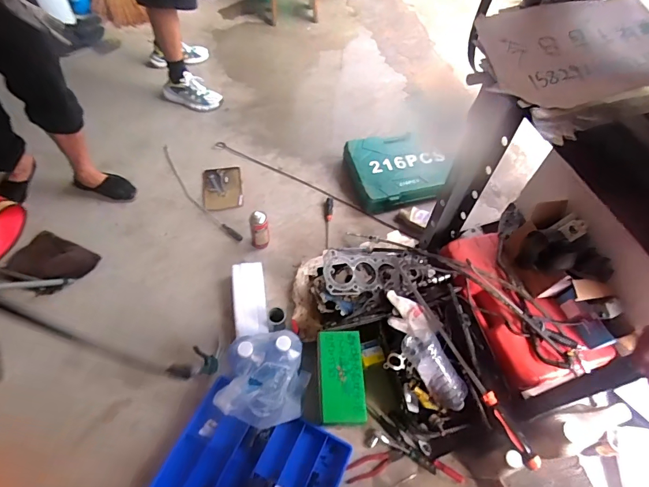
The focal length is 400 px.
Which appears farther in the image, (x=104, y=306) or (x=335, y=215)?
(x=335, y=215)

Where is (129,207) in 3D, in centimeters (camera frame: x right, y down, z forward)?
(-73.9, -13.7, 153.1)

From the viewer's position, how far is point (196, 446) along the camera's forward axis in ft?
3.481

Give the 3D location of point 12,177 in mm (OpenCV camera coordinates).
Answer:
(-1151, -244, 1493)

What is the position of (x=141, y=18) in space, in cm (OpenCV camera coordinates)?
(-99.0, -122.1, 218.8)

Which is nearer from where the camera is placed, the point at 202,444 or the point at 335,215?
the point at 202,444

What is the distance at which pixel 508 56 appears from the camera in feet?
2.274

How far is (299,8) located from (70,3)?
1.200m

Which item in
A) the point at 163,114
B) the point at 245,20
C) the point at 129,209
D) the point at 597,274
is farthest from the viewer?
the point at 245,20

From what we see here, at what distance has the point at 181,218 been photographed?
1519mm

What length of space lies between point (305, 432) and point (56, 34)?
124.9cm

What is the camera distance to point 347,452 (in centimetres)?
114.4

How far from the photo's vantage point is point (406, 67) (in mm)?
2103

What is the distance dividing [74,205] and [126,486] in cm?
102.5

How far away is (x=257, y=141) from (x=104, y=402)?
1.147 m

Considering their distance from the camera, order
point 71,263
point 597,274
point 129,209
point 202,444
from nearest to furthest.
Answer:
point 202,444
point 597,274
point 71,263
point 129,209

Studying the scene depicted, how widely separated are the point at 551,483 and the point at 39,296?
160.1 centimetres

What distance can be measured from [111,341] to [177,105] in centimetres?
108.8

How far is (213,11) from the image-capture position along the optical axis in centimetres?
223.4

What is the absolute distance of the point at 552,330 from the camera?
1182mm

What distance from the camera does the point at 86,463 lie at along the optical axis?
111.6cm

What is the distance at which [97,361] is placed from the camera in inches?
48.08

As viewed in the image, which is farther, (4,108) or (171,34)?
(171,34)
